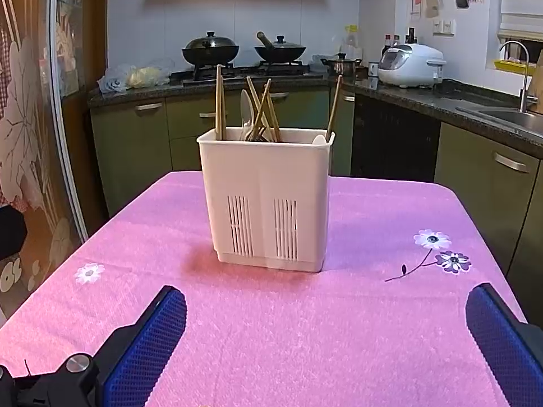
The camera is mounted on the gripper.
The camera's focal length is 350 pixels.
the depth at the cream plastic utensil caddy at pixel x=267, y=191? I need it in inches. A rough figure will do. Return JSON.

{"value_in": 14}

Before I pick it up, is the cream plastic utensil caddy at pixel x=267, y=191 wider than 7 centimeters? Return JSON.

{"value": true}

